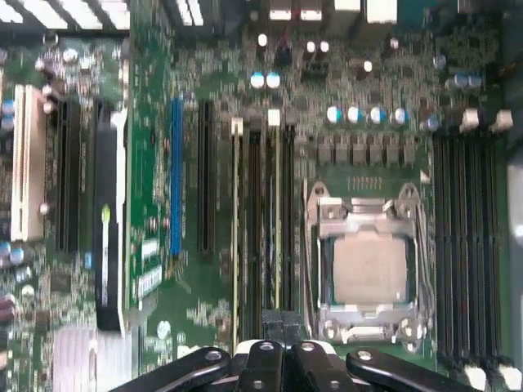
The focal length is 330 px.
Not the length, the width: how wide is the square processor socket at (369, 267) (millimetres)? around 44 mm
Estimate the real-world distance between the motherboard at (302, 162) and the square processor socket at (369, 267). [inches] around 2.9 in
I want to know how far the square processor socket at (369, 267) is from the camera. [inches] around 7.5 in
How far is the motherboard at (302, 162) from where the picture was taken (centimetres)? around 19.7 cm
